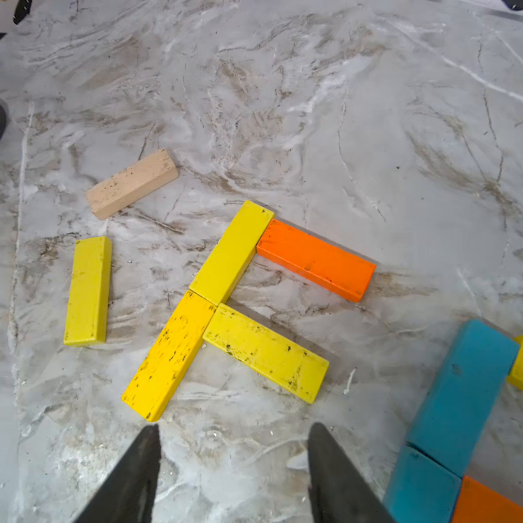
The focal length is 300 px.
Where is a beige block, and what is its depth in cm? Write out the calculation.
Location: (131, 183)
Edge pixels: (90, 207), (173, 160)
Size in pixels = √((173 - 90)² + (207 - 160)²) = 95 px
Actual size ≈ 9.0 cm
Distance = focal length · actual size / size in pixels = 300 · 9.0 / 95 = 28.4 cm
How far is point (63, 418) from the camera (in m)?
0.24
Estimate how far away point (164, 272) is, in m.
0.27
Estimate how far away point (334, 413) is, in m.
0.21
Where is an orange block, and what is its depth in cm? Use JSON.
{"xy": [501, 516], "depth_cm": 16.9}
